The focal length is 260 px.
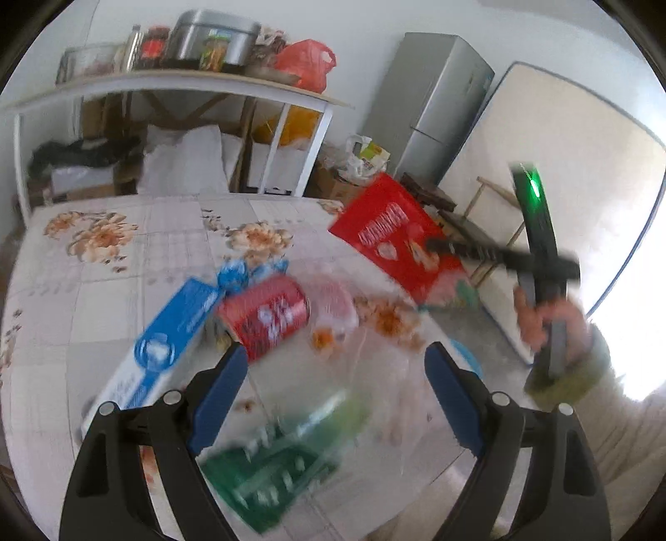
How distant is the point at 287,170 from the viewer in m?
1.522

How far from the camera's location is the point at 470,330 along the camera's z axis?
1.299m

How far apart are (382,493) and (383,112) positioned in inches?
88.91

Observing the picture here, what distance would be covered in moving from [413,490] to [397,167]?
74.19 inches

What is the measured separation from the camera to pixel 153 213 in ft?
1.170

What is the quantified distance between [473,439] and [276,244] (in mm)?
391

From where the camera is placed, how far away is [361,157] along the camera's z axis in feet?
6.076

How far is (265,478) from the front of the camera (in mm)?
160

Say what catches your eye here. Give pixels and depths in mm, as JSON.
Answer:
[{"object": "red can", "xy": [266, 318], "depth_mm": 222}]

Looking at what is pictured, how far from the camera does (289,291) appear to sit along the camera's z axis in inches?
9.92

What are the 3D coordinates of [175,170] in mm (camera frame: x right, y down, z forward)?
(-719, -504, 929)

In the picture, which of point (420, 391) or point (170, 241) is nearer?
point (420, 391)

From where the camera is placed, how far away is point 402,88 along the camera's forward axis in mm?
1541

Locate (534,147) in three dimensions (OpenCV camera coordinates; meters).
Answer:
(1.329, -0.883, 1.121)

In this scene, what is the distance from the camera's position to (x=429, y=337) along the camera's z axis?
0.366 m

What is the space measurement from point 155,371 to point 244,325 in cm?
9.0

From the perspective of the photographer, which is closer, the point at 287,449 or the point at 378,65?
the point at 287,449

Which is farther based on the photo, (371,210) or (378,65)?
(378,65)
